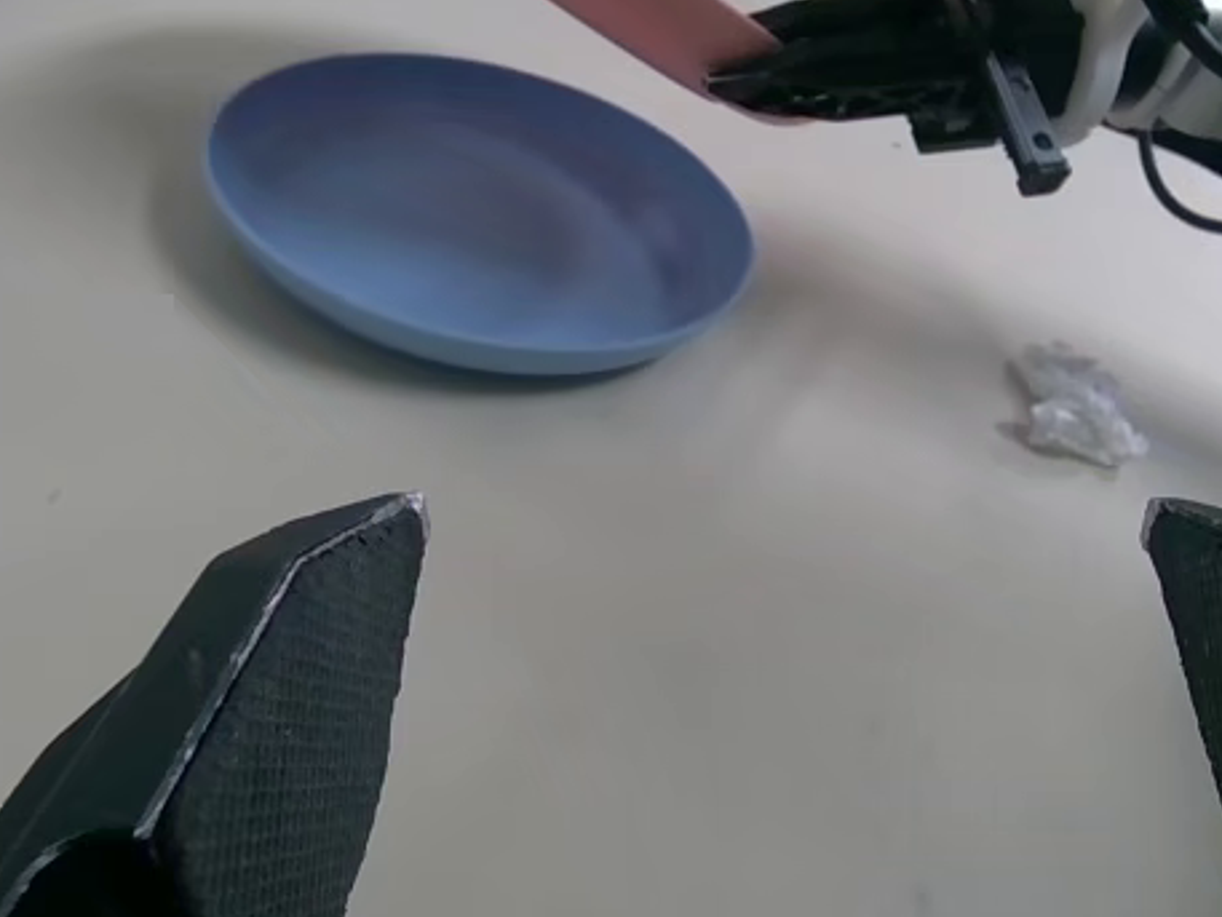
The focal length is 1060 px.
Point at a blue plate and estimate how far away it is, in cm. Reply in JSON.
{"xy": [474, 207], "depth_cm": 39.4}
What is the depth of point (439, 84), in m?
0.438
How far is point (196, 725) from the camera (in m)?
0.061
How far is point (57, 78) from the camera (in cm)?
39.2
